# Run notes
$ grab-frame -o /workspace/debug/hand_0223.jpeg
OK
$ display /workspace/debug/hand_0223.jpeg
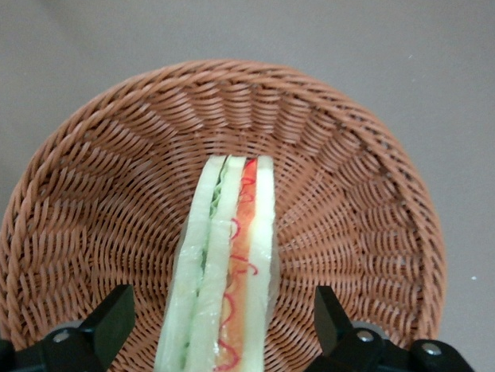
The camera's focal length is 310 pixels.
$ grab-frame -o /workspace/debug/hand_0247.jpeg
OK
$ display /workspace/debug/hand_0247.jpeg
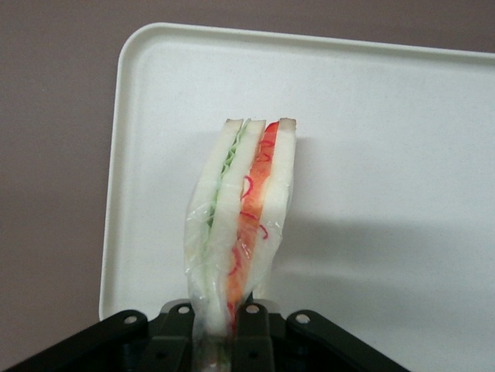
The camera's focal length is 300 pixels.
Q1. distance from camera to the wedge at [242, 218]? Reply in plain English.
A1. As far as I can tell, the wedge at [242, 218] is 148 mm from the camera.

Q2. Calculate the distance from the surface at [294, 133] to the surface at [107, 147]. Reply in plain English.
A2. Measured in 3D, the distance from the surface at [294, 133] to the surface at [107, 147] is 160 mm.

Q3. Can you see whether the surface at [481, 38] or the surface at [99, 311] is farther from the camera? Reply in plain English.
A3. When the surface at [481, 38] and the surface at [99, 311] are compared by camera distance, the farther is the surface at [99, 311].

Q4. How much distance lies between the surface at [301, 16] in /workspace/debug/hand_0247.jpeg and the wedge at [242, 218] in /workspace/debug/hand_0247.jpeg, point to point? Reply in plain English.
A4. The segment joining the surface at [301, 16] in /workspace/debug/hand_0247.jpeg and the wedge at [242, 218] in /workspace/debug/hand_0247.jpeg has a length of 171 mm.

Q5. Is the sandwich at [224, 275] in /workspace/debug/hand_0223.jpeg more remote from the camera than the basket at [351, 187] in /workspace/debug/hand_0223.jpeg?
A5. No

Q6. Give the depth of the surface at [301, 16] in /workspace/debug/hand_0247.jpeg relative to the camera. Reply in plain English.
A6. The range from the camera to the surface at [301, 16] in /workspace/debug/hand_0247.jpeg is 227 mm.

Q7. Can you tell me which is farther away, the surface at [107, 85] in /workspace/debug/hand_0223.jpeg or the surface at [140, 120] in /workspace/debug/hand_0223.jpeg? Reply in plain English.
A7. Looking at the surface at [107, 85] in /workspace/debug/hand_0223.jpeg and the surface at [140, 120] in /workspace/debug/hand_0223.jpeg, the one further back is the surface at [107, 85] in /workspace/debug/hand_0223.jpeg.

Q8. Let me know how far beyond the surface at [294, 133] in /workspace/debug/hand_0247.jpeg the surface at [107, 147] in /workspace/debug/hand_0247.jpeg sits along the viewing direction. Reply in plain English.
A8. The depth gap between the surface at [294, 133] in /workspace/debug/hand_0247.jpeg and the farther surface at [107, 147] in /workspace/debug/hand_0247.jpeg is 61 mm.

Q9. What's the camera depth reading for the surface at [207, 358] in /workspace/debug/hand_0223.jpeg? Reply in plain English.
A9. The z-distance from the camera to the surface at [207, 358] in /workspace/debug/hand_0223.jpeg is 130 mm.

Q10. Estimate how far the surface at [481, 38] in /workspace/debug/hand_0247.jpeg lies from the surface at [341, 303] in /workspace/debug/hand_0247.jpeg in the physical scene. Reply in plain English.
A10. In the real scene, the surface at [341, 303] in /workspace/debug/hand_0247.jpeg and the surface at [481, 38] in /workspace/debug/hand_0247.jpeg are separated by 223 mm, point to point.

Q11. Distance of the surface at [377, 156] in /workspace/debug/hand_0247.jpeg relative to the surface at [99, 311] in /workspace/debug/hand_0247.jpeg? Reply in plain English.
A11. Between the surface at [99, 311] in /workspace/debug/hand_0247.jpeg and the surface at [377, 156] in /workspace/debug/hand_0247.jpeg, the distance is 260 mm.

